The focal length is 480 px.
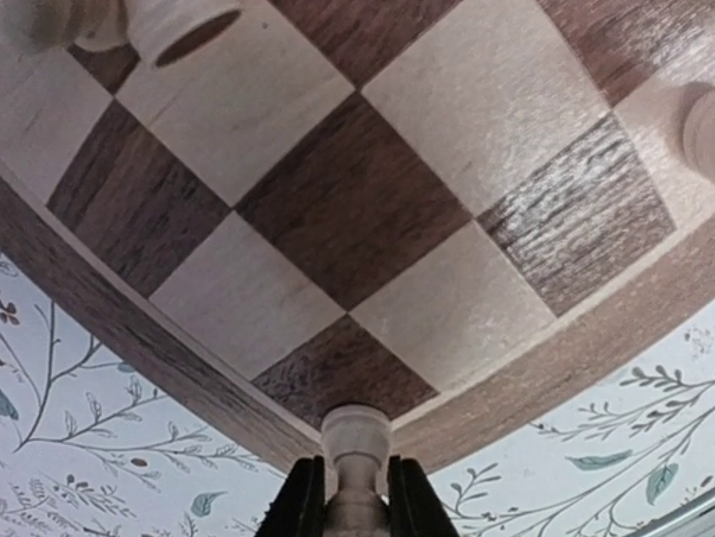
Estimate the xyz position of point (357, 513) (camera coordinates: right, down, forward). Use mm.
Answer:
(0, 47, 82)

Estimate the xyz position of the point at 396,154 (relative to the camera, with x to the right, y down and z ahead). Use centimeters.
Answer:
(0.6, -1.8, 7.5)

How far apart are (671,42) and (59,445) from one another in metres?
0.247

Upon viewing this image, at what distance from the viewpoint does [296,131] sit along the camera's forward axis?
0.074m

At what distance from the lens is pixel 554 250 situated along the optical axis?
0.272 ft

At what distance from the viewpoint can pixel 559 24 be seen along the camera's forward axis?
0.062 metres

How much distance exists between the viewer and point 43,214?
85mm

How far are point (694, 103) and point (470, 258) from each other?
0.051m

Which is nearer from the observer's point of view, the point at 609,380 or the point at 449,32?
the point at 449,32

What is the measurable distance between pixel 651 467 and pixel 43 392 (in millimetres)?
244

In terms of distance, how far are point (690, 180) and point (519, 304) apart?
0.042 metres

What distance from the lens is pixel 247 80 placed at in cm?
7.0

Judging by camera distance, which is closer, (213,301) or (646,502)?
(213,301)

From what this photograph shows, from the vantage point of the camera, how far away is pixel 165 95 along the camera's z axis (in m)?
0.072

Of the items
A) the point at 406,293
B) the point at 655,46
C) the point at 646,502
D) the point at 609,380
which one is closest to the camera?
the point at 655,46

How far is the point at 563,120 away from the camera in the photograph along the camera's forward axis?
70 millimetres

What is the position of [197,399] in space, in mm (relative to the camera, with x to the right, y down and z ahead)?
(-39, 32, 109)

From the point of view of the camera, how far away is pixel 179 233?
0.085m

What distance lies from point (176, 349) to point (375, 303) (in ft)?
0.153

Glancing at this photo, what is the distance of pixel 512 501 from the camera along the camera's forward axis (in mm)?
167

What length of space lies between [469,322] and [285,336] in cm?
3.7

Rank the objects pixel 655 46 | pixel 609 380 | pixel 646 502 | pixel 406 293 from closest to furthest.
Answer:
pixel 655 46
pixel 406 293
pixel 609 380
pixel 646 502
